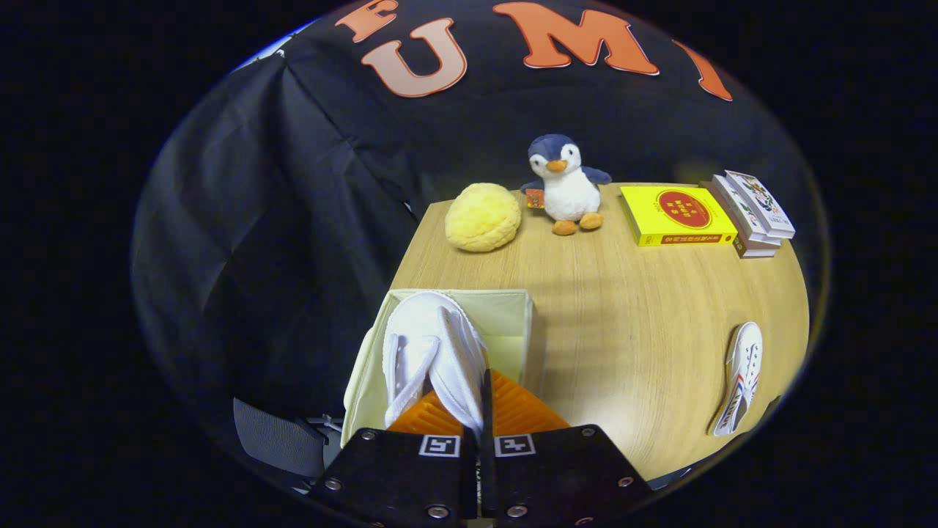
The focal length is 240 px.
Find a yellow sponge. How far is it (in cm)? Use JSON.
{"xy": [484, 217], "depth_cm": 44.0}
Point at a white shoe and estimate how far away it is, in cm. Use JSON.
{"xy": [434, 352], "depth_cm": 12.1}
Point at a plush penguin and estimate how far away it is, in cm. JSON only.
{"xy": [566, 183], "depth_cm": 40.9}
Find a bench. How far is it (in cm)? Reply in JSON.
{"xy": [630, 323], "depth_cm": 32.3}
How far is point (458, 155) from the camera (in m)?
0.71
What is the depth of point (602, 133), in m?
0.47
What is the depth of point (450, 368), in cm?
11.4
